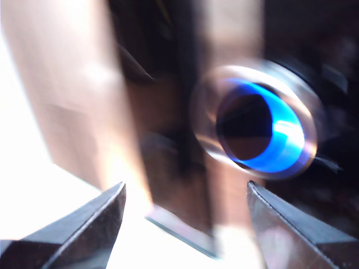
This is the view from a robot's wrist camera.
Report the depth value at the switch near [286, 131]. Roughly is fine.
about 106 mm
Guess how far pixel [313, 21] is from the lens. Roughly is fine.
about 94 mm
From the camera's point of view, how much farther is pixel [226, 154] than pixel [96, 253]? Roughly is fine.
about 31 mm
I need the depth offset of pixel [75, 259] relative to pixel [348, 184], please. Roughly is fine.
about -32 mm
